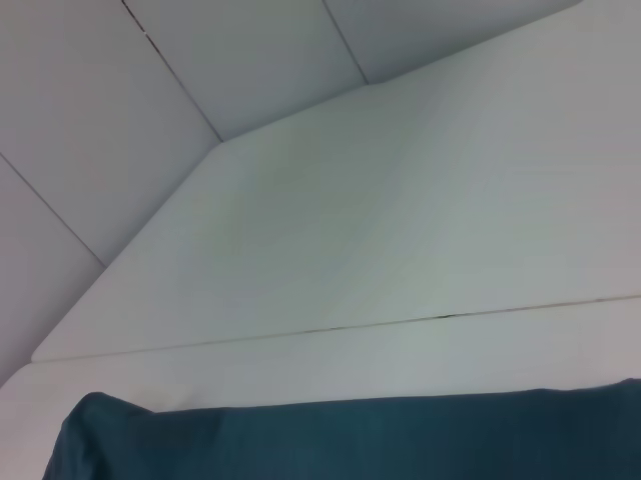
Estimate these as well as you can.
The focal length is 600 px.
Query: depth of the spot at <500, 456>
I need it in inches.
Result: 13.8
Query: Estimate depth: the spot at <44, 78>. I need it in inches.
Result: 40.4
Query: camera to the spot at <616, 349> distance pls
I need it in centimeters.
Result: 37.0
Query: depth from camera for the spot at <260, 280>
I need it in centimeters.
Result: 69.8
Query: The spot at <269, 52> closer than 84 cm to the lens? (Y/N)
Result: N
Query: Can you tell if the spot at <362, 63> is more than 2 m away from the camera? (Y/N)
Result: N
